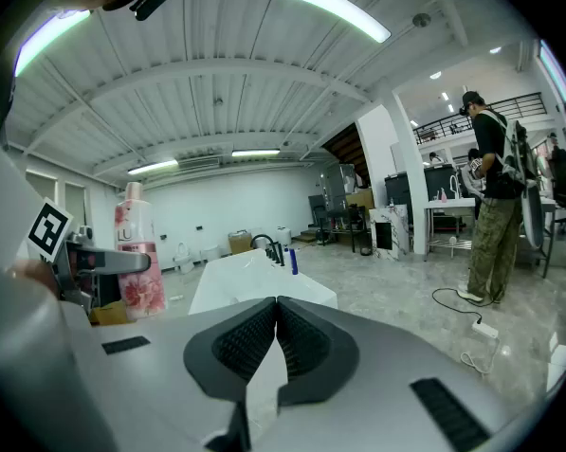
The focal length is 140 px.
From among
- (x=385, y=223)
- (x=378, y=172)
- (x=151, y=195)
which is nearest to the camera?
(x=385, y=223)

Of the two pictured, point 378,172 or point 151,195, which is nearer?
point 378,172

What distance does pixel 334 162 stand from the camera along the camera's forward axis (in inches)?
198.46

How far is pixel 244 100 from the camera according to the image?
72.48 inches

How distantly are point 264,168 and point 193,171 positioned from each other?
2.13 metres

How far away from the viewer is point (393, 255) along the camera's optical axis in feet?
6.14

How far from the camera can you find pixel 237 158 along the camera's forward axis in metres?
4.01

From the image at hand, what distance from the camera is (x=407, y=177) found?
205.2 centimetres

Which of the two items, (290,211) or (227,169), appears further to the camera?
(290,211)

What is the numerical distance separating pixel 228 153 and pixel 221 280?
3.06 m

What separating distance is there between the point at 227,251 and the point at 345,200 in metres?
3.59

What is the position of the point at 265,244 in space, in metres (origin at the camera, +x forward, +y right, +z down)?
(4.185, -0.503, 0.535)

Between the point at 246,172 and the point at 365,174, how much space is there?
4.04m

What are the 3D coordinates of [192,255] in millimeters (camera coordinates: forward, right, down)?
(3746, -2642, 873)

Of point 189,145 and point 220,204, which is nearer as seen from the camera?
point 189,145

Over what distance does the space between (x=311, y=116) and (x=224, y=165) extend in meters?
2.82

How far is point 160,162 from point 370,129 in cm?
470.8

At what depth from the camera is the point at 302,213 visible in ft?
17.08

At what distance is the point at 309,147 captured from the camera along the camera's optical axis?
392.7 cm

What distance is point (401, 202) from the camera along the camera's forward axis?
2273 millimetres

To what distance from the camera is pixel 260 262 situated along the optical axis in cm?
162.3

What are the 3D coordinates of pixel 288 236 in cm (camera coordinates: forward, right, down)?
(438.0, 17.6, 32.3)

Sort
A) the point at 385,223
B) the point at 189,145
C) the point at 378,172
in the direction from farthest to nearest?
the point at 378,172 → the point at 189,145 → the point at 385,223
